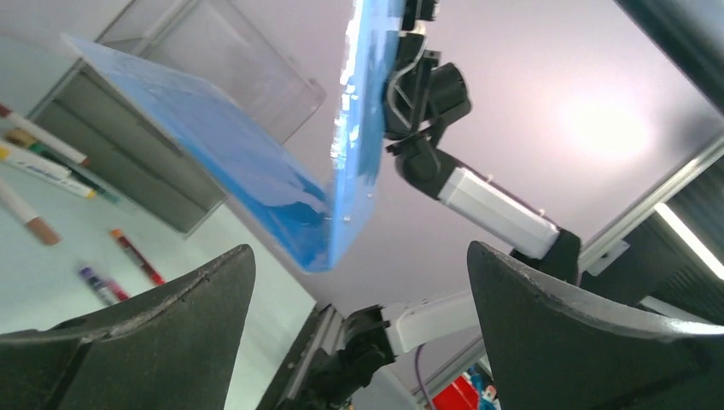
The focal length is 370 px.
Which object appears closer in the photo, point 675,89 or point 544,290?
point 544,290

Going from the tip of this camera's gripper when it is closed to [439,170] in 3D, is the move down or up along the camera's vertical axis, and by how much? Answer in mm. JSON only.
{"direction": "up", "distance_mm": 63}

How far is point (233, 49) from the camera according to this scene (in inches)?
24.09

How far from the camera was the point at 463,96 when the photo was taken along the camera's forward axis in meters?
0.451

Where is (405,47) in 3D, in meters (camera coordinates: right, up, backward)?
(0.041, 0.158, -0.364)

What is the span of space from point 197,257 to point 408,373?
561 mm

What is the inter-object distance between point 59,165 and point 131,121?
3.92 inches

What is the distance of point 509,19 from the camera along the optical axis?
776 mm

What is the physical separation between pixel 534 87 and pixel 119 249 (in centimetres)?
80.9

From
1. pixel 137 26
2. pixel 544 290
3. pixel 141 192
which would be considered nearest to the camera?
pixel 544 290

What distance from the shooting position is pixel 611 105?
77.7 centimetres

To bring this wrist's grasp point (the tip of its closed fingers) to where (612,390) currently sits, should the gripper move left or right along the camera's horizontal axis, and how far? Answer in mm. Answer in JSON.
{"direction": "right", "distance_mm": 45}

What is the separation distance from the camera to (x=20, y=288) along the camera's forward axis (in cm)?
31.9

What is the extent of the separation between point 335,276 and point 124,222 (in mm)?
478

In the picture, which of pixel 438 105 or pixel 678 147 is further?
pixel 678 147

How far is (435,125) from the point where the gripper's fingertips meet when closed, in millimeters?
347

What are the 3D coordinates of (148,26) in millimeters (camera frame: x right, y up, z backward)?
(-310, 259, -524)

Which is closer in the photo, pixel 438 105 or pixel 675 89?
pixel 438 105

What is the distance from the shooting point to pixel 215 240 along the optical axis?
66.7 cm

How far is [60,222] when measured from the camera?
1.337ft

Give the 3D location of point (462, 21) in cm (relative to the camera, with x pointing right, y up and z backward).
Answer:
(21.2, 39.7, -78.4)

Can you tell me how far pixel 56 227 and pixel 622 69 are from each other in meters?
1.010

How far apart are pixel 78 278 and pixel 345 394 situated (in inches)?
14.41

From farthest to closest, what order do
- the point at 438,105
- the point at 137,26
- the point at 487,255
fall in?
the point at 137,26
the point at 438,105
the point at 487,255

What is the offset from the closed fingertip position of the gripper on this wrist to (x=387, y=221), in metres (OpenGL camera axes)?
(0.056, -0.017, -0.703)

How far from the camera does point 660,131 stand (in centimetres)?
77.5

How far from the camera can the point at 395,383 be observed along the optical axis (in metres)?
0.829
